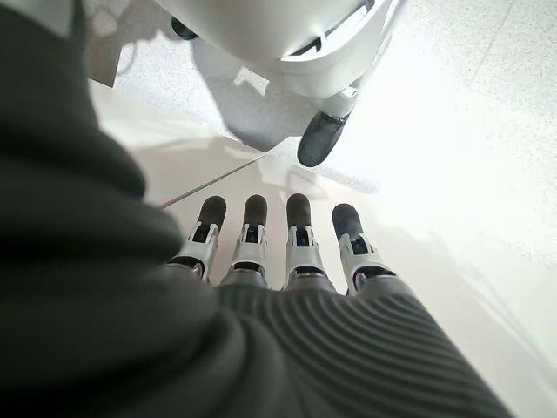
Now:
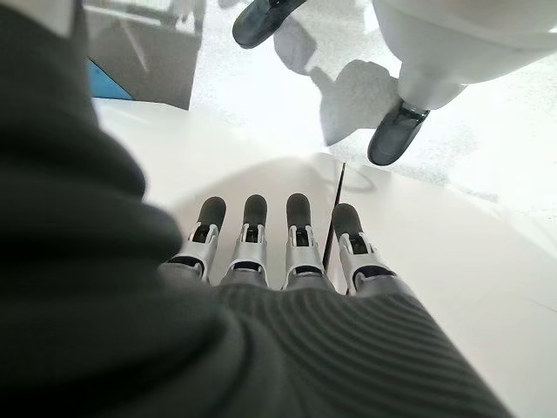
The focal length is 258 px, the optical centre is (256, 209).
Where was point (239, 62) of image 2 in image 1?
[170, 46]
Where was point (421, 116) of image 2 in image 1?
[340, 121]
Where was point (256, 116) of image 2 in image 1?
[185, 103]
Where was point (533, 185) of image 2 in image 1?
[428, 190]
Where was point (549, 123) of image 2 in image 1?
[443, 136]
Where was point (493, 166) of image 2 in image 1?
[396, 172]
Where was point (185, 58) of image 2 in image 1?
[112, 34]
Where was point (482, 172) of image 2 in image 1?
[387, 177]
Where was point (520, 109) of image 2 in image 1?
[419, 122]
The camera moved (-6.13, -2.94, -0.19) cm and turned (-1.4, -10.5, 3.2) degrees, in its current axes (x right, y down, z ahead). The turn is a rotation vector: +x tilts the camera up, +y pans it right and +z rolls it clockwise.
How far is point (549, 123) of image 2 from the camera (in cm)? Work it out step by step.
Same point in image 1: (443, 136)
Lens distortion: too large to triangulate
Depth by eye ≈ 43.3 cm
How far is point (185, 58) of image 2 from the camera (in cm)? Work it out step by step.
Same point in image 1: (112, 34)
Lens distortion: small
With the camera's turn undone = (112, 34) rotated by (1.4, 10.5, -3.2) degrees = (158, 46)
Disparity in x = 158 − 185 = -27 px
Pixels from centre = 158 − 256 = -98 px
Depth = (focal length × move right − pixels from centre × move ahead) ÷ disparity = (258 × (-6.13) − (-98) × (-0.19)) ÷ (-27) = (-1581.54 − 18.62) ÷ (-27) = -1600.16 ÷ (-27) = 59.3 cm
